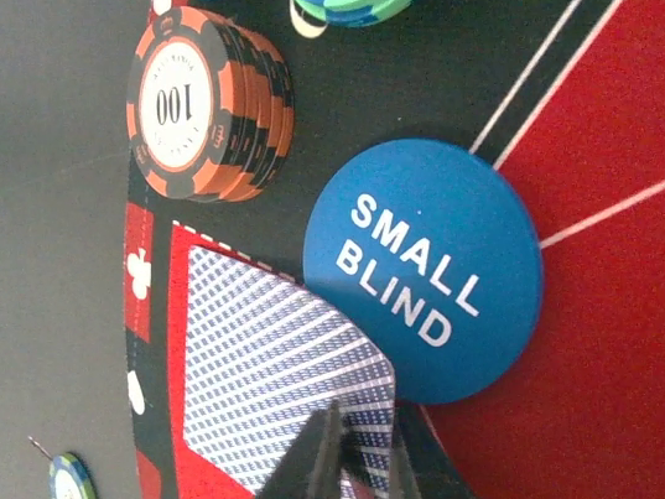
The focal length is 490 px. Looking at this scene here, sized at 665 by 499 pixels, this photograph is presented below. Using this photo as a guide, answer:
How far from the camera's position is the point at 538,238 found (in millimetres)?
73

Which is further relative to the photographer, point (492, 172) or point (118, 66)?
point (118, 66)

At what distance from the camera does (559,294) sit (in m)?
0.073

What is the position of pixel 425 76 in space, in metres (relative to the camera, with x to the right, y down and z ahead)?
(0.016, -0.030, 0.085)

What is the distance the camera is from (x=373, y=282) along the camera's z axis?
0.297ft

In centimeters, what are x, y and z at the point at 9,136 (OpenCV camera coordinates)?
(-14.4, -5.0, 22.1)

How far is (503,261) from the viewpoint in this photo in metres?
0.075

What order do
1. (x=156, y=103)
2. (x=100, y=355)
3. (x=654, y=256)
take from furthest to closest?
(x=100, y=355) > (x=156, y=103) > (x=654, y=256)

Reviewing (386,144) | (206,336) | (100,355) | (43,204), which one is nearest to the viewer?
(386,144)

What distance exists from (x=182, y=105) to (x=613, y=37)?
79mm

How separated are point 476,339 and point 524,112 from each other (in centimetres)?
3.7

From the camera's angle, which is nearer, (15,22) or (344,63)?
(344,63)

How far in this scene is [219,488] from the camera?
137mm

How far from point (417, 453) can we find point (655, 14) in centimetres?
6.8

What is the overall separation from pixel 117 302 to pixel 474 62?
5.60 inches

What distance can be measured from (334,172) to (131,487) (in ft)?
0.489

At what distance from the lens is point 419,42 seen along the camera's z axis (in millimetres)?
85

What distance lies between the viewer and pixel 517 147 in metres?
0.076

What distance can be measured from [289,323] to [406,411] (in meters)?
0.033

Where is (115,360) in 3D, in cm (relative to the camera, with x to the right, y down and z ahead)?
(-7.8, 4.0, 17.5)

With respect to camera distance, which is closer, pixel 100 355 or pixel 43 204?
pixel 100 355

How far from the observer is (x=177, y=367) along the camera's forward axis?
14.5cm

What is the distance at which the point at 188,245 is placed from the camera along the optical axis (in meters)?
0.135
